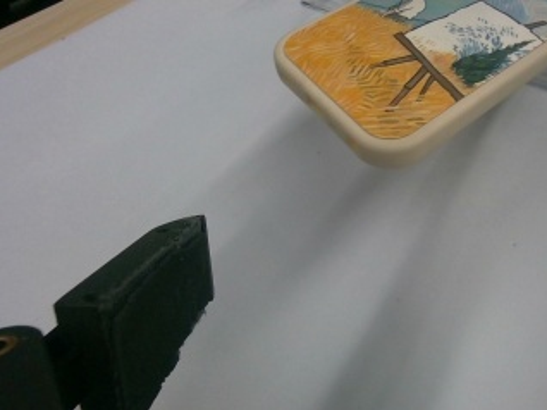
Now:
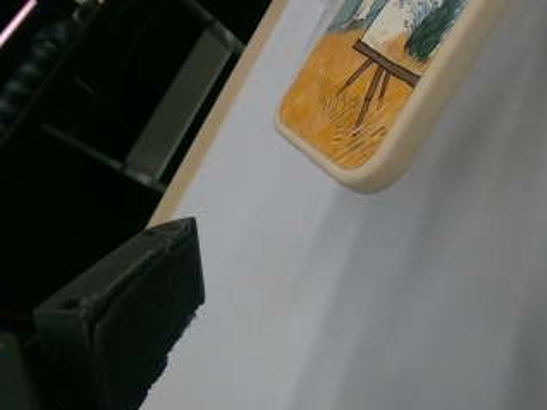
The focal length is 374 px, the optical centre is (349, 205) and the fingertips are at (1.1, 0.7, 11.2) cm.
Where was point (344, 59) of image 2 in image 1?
[382, 40]
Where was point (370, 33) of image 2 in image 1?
[416, 35]
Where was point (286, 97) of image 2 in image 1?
[295, 36]
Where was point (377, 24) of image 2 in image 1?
[424, 32]
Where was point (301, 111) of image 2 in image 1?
[319, 59]
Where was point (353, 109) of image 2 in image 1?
[389, 88]
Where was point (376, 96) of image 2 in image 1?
[417, 90]
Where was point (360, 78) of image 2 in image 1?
[400, 66]
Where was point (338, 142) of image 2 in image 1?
[366, 108]
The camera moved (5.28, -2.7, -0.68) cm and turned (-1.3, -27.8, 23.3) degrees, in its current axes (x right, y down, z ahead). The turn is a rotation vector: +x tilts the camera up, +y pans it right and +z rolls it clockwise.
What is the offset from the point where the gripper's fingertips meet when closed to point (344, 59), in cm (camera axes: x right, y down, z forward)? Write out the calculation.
Match in image 1: (382, 40)
Lens distortion: small
Corrected for the turn = (382, 40) rotated by (1.3, 27.8, -23.3) degrees = (498, -32)
Parallax in x = 498 - 344 = 154 px
Pixels from centre = 498 - 349 = 149 px
Depth = (focal length * move right - pixels from centre * move ahead) / parallax = (374 * 5.28 - 149 * (-0.68)) / 154 = (1974.72 - (-101.32)) / 154 = 2076.04 / 154 = 13.5 cm
Right of the camera = (x - centre x) * depth / focal length = (344 - 349) * 13.5 / 374 = -0.2 cm
Down from the camera = (y - centre y) * depth / focal length = (59 - 205) * 13.5 / 374 = -5.3 cm
Offset = (right, down, depth) - fingertips = (-0.2, -5.3, 13.5) - (1.1, 0.7, 11.2) = (-1.3, -6.0, 2.3) cm
Would the fingertips close on that exact spot? no
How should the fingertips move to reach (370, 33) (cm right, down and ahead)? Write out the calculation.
Match in image 1: (416, 35)
Lens distortion: small
Corrected for the turn = (416, 35) rotated by (1.3, 27.8, -23.3) degrees = (536, -64)
Parallax in x = 536 - 370 = 166 px
Pixels from centre = 536 - 349 = 187 px
Depth = (focal length * move right - pixels from centre * move ahead) / parallax = (374 * 5.28 - 187 * (-0.68)) / 166 = (1974.72 - (-127.16)) / 166 = 2101.88 / 166 = 12.7 cm
Right of the camera = (x - centre x) * depth / focal length = (370 - 349) * 12.7 / 374 = 0.7 cm
Down from the camera = (y - centre y) * depth / focal length = (33 - 205) * 12.7 / 374 = -5.8 cm
Offset = (right, down, depth) - fingertips = (0.7, -5.8, 12.7) - (1.1, 0.7, 11.2) = (-0.4, -6.5, 1.5) cm
Would the fingertips close on that exact spot? no
